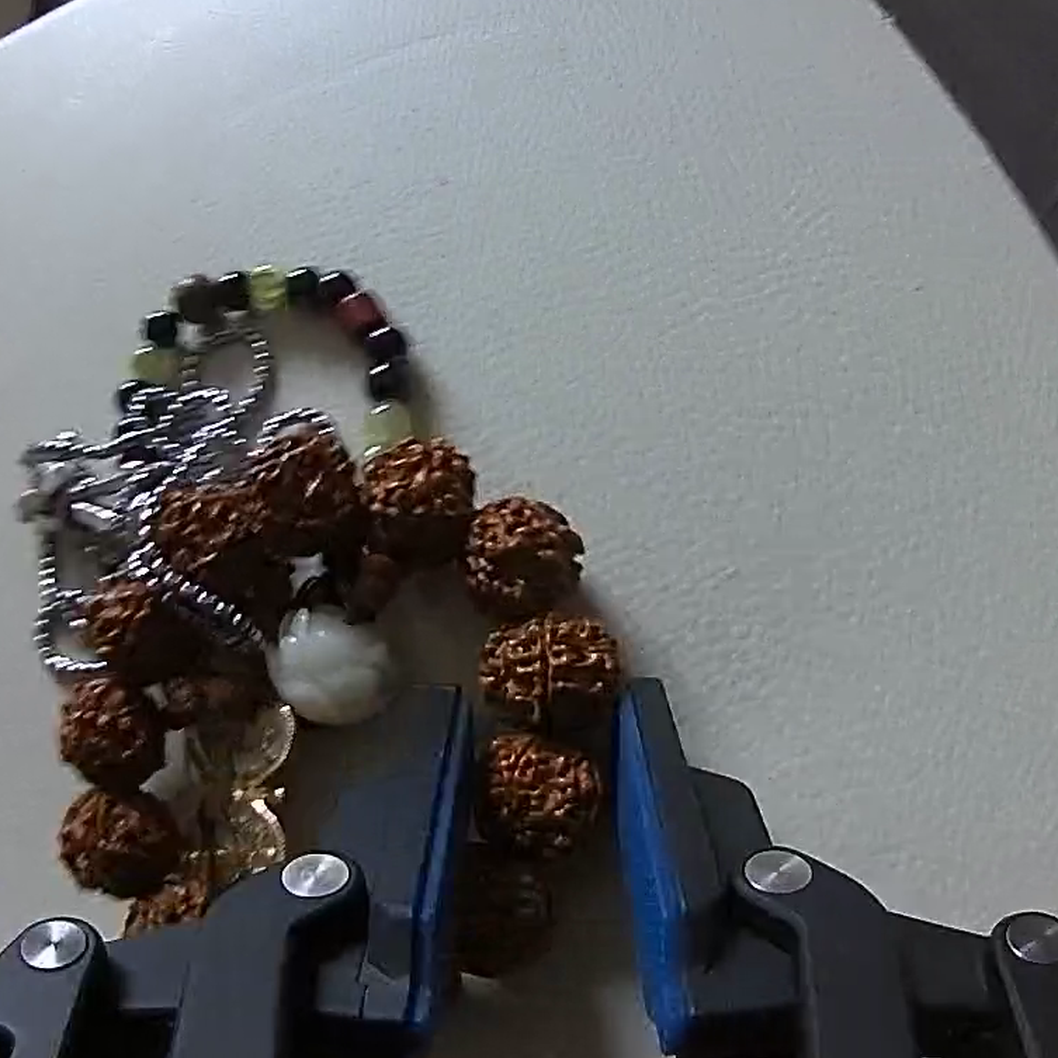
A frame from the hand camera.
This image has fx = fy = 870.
If a curtain were drawn across the photo starting from the right edge, would the white pendant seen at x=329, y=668 be hidden before the centre is? no
Suppose the white pendant gets nudged to the right in the picture; would it end up more centred? yes
Moving the jewelry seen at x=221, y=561 which way, left or right, would make it less off-centre in the picture? right
If the camera pans right, does the jewelry leave the frame earlier or later than whatever is at the centre right now? earlier
